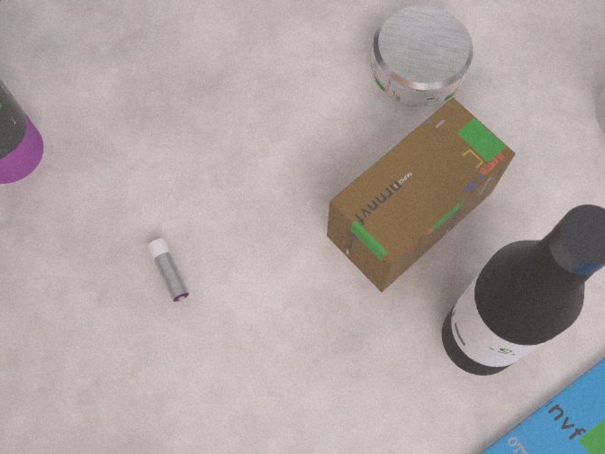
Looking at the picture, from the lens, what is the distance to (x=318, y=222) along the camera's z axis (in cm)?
58.9

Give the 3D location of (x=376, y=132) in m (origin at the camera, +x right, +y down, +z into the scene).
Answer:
(0.064, -0.081, 0.618)

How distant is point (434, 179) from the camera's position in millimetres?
520

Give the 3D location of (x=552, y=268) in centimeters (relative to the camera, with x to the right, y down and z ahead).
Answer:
(12.5, 2.1, 36.1)

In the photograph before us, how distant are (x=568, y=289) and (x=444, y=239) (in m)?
0.212

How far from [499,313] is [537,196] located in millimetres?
211

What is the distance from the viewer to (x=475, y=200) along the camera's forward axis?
1.840 ft

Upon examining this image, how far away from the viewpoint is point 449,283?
0.571m

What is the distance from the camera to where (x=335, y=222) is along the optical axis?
0.540 meters

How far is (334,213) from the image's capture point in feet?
1.728

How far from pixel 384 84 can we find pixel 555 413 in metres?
0.296

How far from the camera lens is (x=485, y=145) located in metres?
0.530

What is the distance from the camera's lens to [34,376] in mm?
546

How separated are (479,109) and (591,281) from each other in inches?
6.81

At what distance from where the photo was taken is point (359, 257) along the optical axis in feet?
1.803

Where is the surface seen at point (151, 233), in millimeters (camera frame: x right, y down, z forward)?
(-122, 5, 586)
